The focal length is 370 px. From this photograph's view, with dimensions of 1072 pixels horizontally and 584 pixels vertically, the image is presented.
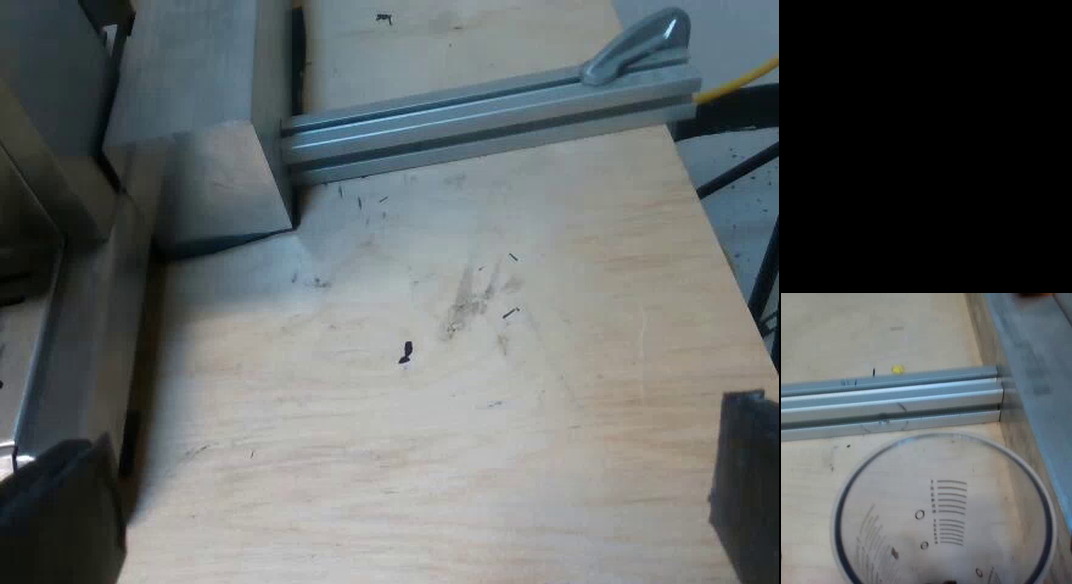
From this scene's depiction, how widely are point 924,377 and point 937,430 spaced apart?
1.52 inches

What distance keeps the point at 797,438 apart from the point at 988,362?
0.153 metres

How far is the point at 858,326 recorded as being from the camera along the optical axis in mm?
360

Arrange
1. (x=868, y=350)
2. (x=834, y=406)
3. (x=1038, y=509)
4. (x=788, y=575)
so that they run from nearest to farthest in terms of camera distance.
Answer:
(x=1038, y=509), (x=788, y=575), (x=834, y=406), (x=868, y=350)

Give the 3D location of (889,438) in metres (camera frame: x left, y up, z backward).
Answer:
(0.026, 0.000, -0.258)

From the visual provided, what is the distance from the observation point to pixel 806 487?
0.231m

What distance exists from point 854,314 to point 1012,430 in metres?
0.228

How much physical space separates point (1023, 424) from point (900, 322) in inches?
8.01

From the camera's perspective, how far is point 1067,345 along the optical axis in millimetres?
237

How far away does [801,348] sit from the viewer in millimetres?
339

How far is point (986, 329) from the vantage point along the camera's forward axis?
28.5 centimetres

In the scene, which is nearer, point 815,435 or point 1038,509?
point 1038,509

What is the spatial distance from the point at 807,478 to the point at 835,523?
0.162 m

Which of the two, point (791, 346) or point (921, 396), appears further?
point (791, 346)

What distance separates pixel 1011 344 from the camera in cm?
24.2

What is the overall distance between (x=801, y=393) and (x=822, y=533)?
3.85 inches

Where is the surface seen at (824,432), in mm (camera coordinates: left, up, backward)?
(72, 4, -257)

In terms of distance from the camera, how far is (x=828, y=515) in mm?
217

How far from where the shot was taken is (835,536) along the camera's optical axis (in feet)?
0.270

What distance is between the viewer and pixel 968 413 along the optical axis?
0.257 metres

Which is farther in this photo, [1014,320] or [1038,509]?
[1014,320]

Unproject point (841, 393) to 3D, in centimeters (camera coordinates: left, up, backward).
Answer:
(5.8, 3.1, -24.9)

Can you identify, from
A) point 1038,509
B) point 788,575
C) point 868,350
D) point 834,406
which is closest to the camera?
point 1038,509
